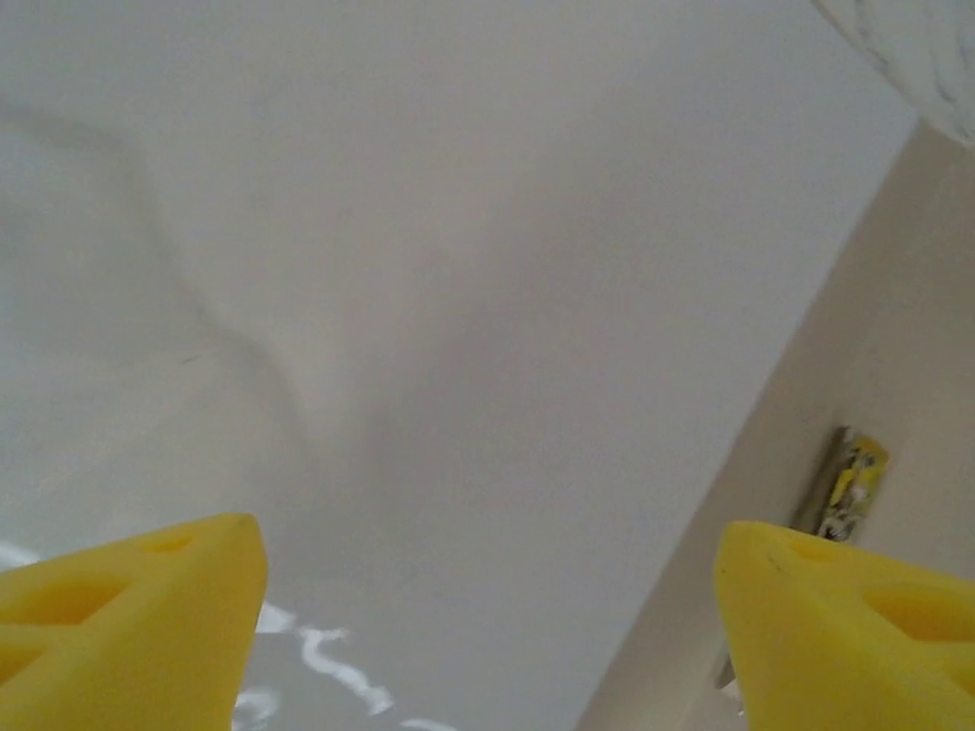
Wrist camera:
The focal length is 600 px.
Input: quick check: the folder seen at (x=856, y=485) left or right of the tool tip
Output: right
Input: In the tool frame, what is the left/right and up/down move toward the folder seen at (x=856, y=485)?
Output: right: 12.9 cm; down: 6.8 cm
